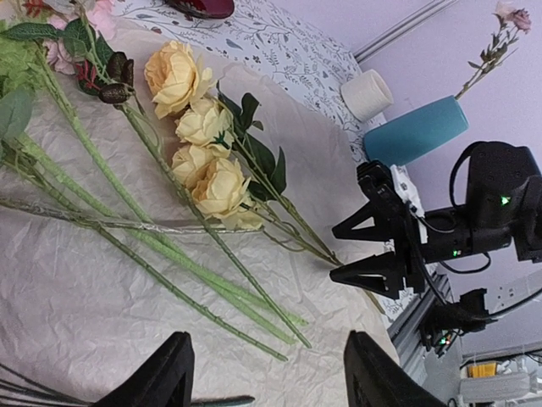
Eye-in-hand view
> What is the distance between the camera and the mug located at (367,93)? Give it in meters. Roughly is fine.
0.55 m
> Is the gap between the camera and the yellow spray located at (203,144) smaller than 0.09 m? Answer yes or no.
no
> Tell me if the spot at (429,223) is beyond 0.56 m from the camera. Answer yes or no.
no
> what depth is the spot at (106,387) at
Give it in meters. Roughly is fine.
0.15 m
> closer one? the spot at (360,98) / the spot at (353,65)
the spot at (360,98)
